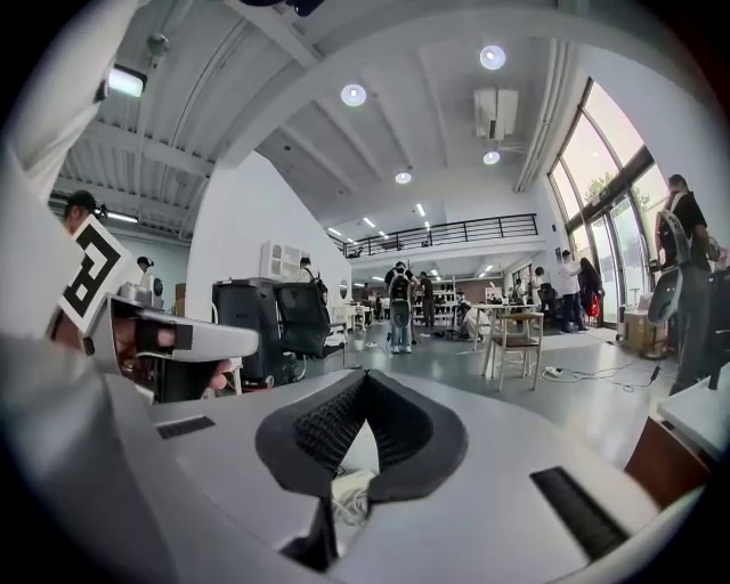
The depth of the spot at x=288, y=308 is 144 cm.
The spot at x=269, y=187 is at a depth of 262 cm.
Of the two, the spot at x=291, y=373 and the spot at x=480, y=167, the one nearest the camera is the spot at x=291, y=373.
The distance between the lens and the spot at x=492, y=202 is 445 cm.
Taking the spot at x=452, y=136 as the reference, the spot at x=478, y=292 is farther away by 178 cm.
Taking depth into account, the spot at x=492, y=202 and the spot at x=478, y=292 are 298 cm apart.
